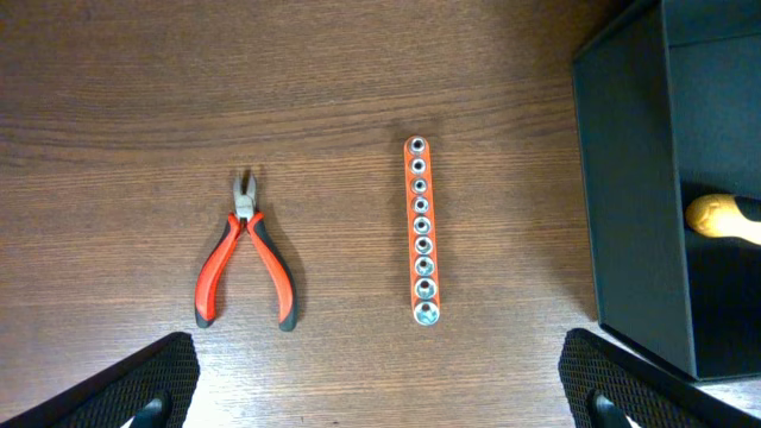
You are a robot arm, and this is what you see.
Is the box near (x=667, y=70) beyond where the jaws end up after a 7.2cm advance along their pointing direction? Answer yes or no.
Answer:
yes
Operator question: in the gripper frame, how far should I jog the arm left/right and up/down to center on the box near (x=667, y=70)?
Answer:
The sideways and vertical offset from the gripper's axis to the box near (x=667, y=70) is 0.130m right and 0.055m up.
